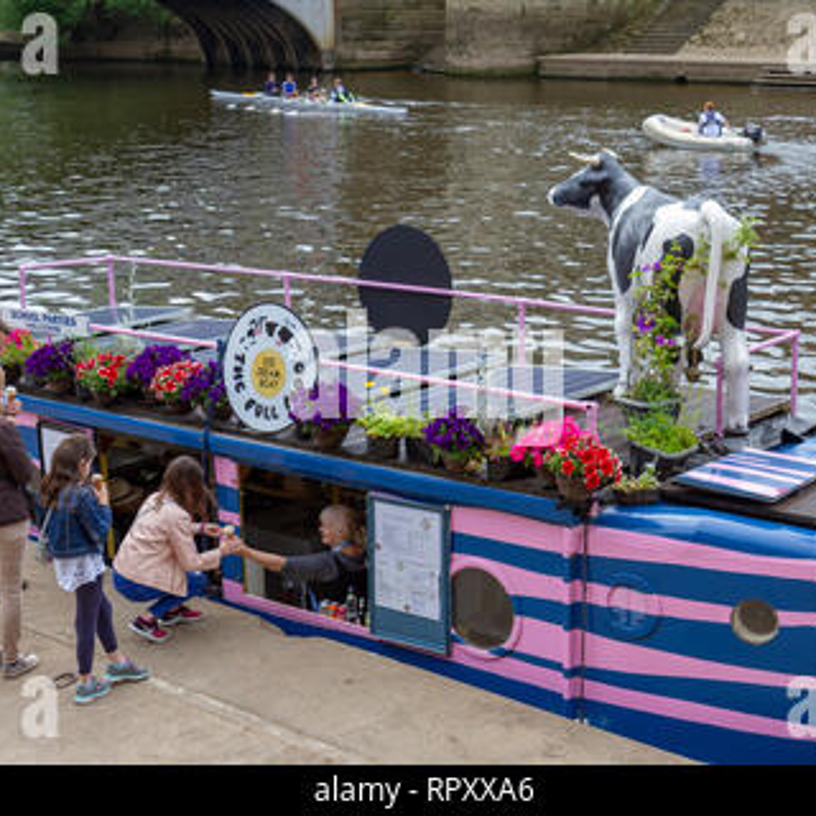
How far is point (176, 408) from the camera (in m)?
10.492
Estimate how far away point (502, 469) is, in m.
8.633
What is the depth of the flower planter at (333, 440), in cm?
957.0
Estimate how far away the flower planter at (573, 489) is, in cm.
822.7
